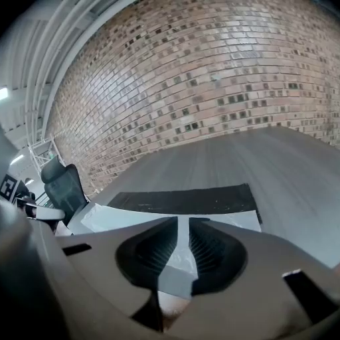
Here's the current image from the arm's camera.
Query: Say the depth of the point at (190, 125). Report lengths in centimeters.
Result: 69.1 centimetres.
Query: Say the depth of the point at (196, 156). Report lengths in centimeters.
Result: 45.7 centimetres.
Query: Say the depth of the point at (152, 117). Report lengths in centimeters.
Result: 75.1 centimetres.
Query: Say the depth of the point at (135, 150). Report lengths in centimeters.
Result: 96.7 centimetres.
